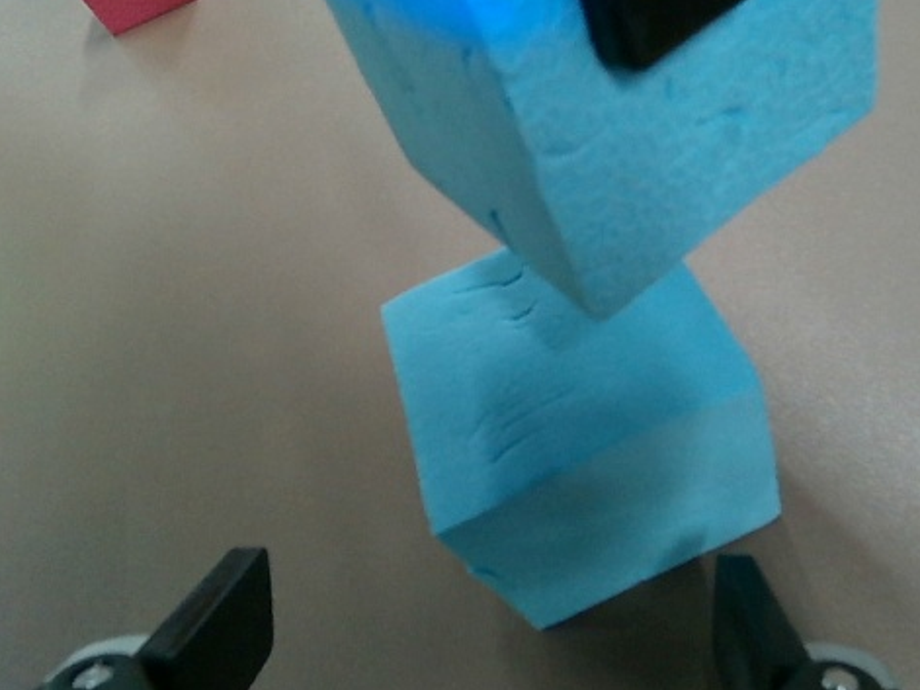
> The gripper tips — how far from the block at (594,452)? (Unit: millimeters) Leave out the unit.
49
